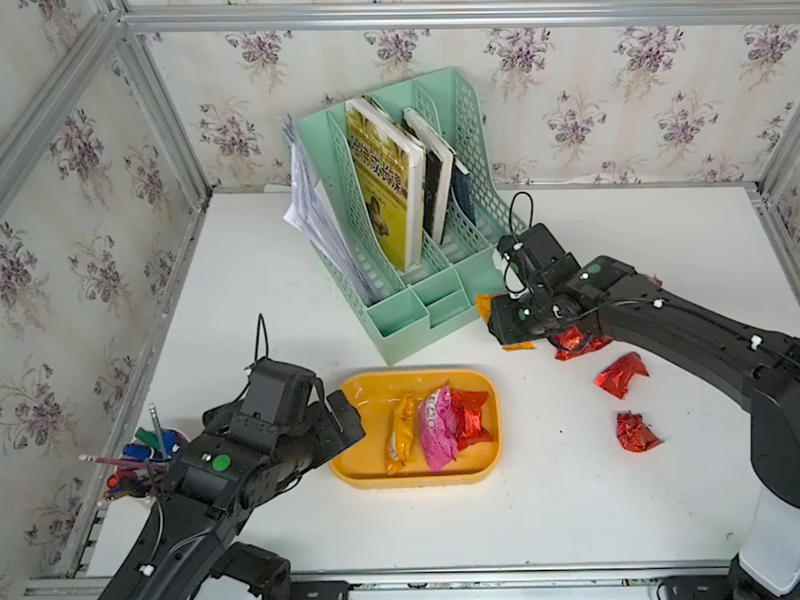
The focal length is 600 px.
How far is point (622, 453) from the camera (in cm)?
87.4
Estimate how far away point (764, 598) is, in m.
0.65
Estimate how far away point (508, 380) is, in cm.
95.8
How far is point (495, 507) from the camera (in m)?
0.83
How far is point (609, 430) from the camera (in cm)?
90.7
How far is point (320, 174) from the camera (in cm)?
104.0
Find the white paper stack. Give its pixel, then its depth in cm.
(307, 210), 79.6 cm
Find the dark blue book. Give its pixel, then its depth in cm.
(464, 195), 105.8 cm
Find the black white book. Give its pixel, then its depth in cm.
(437, 156), 98.3 cm
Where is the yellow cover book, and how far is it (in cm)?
(391, 163), 94.6 cm
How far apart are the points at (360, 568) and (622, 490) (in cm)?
37.7
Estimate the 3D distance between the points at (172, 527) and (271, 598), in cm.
22.3
